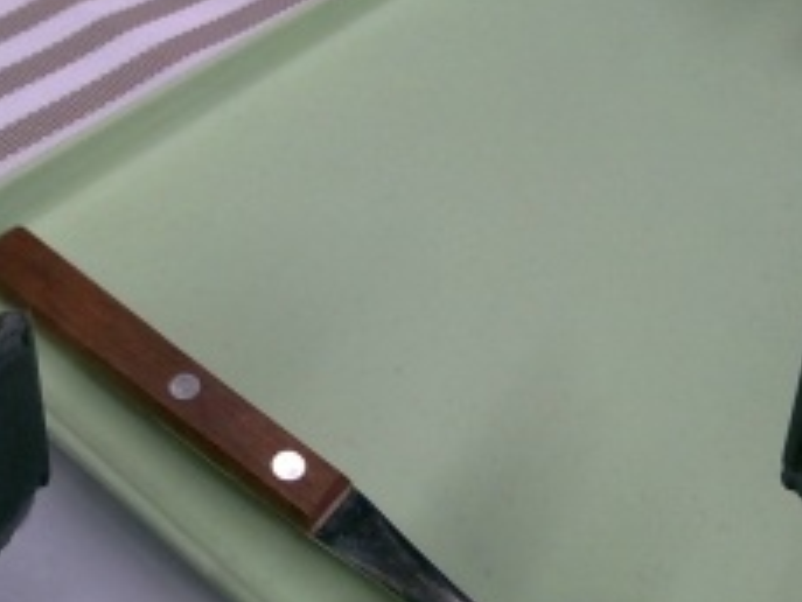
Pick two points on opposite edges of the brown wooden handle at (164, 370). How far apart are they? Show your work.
True size ≈ 1.3 cm
Edges: (141, 401), (180, 351)
Size in pixels = √((180 − 141)² + (401 − 351)²) = 63 px
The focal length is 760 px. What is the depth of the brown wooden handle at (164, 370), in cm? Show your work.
Distance = focal length × true size / size in pixels = 760 × 1.3 / 63 = 15.7 cm
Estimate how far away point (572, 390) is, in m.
0.181
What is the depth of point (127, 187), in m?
0.203
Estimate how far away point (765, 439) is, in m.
0.179
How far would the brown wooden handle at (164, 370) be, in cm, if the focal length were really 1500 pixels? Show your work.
Distance = focal length × true size / size in pixels = 1500 × 1.3 / 63 = 31.0 cm
